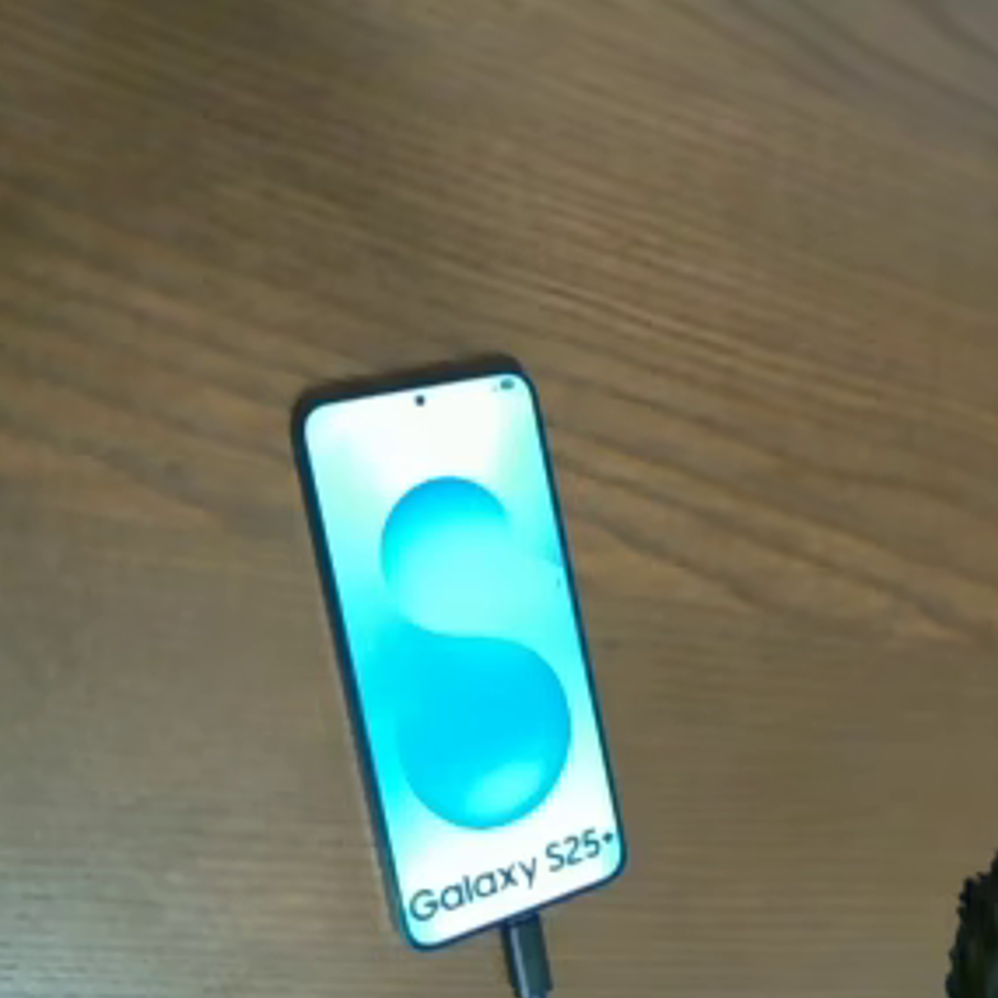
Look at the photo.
camera depth of the phone at [421, 453]: 32.2 cm
